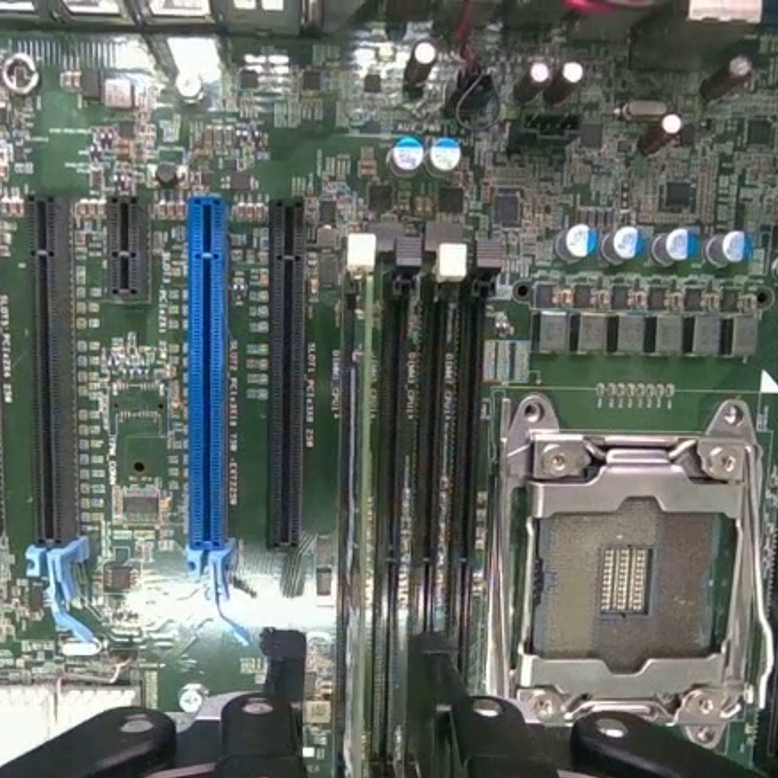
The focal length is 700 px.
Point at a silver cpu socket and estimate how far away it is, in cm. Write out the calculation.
Position in the image: (629, 554)
Opposite edges: (488, 566), (760, 574)
Span in pixels = sqrt((760 - 488)^2 + (574 - 566)^2) = 272 px
Physical span ≈ 7.7 cm
Depth = focal length * physical span / span in pixels = 700 * 7.7 / 272 = 19.8 cm
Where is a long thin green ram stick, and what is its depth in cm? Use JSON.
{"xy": [353, 536], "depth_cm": 19.5}
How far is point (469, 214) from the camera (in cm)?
18.6
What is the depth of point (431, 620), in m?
0.197
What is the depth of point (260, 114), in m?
0.182
